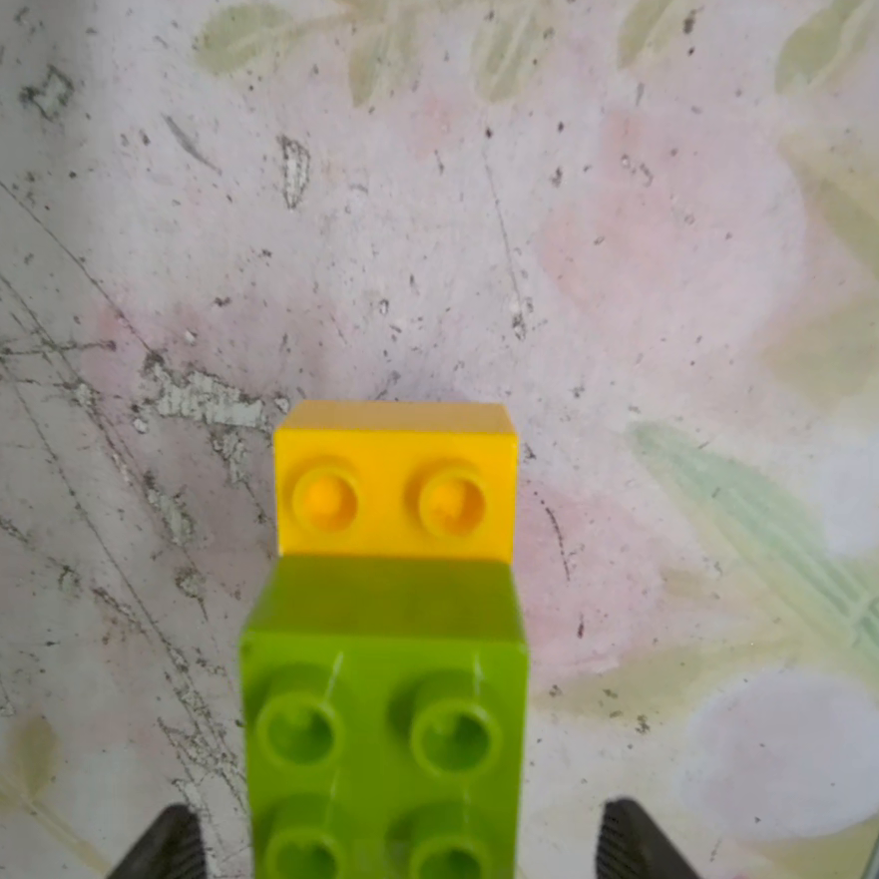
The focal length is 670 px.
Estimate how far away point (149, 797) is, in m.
0.22
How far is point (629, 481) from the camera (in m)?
0.18
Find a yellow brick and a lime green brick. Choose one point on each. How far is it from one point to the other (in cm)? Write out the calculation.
Yellow brick: pixel (391, 473), depth ~ 8.6 cm
Lime green brick: pixel (385, 652), depth ~ 7.1 cm
Offset across the image ~ 1.7 cm
Depth offset = 8.6 - 7.1 = 1.5 cm
Straight-line distance = sqrt(offset across the image**2 + depth offset**2) = sqrt(1.7**2 + 1.5**2) = 2.3 cm
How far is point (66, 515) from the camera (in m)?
0.20
